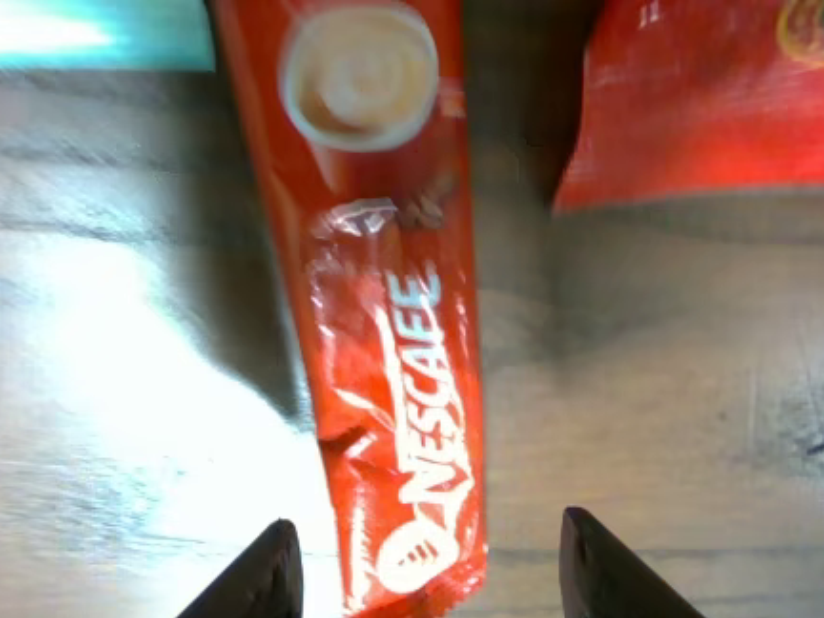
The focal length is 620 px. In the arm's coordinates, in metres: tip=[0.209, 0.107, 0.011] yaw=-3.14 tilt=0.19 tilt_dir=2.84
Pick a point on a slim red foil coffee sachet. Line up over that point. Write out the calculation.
Slim red foil coffee sachet: pixel (348, 65)
Where the gripper would land: (410, 549)
Gap right in the picture ≈ -0.006 m
Gap up in the picture ≈ 0.070 m
Picture right, in the arm's axes = (cos(yaw), sin(yaw)) = (cos(-3.14), sin(-3.14)) = (-1.000, -0.002)
Picture up, in the arm's axes = (-sin(yaw), cos(yaw)) = (0.002, -1.000)
Move = gap right × picture right + gap up × picture up = -0.006 × (-1.000, -0.002) + 0.070 × (0.002, -1.000) = (0.006, -0.070) m
Target = tip + move = (0.209, 0.107) + (0.006, -0.070) = (0.215, 0.037) m
Length of the move = √(0.006² + (-0.070)²) = 0.070 m
Lined up before moving (within 0.02 m)? 0.070 ≥ 0.02, so no
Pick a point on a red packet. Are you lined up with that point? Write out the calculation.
Red packet: pixel (750, 94)
Where the gripper would land: (410, 549)
Gap right in the picture ≈ 0.046 m
Gap up in the picture ≈ 0.066 m
Picture right, in the arm's axes = (cos(yaw), sin(yaw)) = (cos(-3.14), sin(-3.14)) = (-1.000, -0.002)
Picture up, in the arm's axes = (-sin(yaw), cos(yaw)) = (0.002, -1.000)
Move = gap right × picture right + gap up × picture up = 0.046 × (-1.000, -0.002) + 0.066 × (0.002, -1.000) = (-0.046, -0.066) m
Target = tip + move = (0.209, 0.107) + (-0.046, -0.066) = (0.163, 0.041) m
Length of the move = √((-0.046)² + (-0.066)²) = 0.080 m
Lined up (within 0.02 m)? 0.080 ≥ 0.02, so no
